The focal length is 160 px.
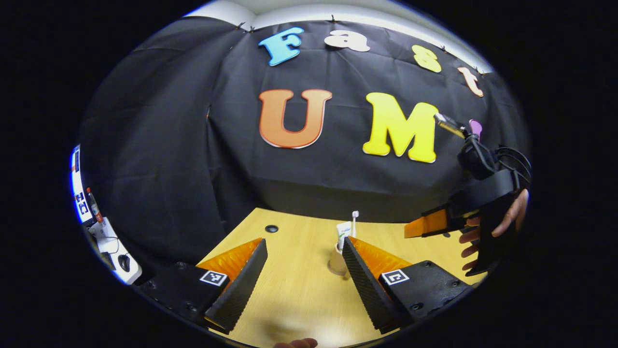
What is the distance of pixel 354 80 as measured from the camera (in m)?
0.56

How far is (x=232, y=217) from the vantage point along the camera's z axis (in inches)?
29.60

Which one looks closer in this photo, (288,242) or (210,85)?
(288,242)

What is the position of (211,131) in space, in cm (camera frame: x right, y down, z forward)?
(-47.0, -25.1, 61.8)

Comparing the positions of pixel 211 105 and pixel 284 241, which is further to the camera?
pixel 211 105

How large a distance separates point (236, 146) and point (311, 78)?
50.9cm

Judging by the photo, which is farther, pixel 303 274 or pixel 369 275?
pixel 303 274

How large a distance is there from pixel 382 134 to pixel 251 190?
0.66m

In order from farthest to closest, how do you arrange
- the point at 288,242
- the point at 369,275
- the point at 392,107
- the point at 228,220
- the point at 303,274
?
the point at 228,220
the point at 392,107
the point at 288,242
the point at 303,274
the point at 369,275

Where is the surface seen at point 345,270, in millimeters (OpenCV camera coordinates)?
(104, 288, 338)

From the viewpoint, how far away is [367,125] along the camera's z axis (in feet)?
1.91

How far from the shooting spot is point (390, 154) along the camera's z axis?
0.58 meters

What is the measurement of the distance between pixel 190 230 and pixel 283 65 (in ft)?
3.61

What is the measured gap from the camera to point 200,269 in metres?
0.07

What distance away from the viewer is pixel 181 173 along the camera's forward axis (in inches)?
21.48

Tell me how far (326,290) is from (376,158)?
56.4cm

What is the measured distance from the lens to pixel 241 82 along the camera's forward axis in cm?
59.3

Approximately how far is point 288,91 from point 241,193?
0.61m

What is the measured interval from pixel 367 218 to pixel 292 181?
0.39m

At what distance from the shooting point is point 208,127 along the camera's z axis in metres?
0.61

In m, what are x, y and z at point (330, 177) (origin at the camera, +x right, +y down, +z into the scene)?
(0.093, 0.000, 0.637)

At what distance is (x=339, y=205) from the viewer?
65.2 centimetres

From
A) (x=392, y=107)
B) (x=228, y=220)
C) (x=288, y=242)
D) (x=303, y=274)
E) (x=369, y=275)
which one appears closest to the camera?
(x=369, y=275)
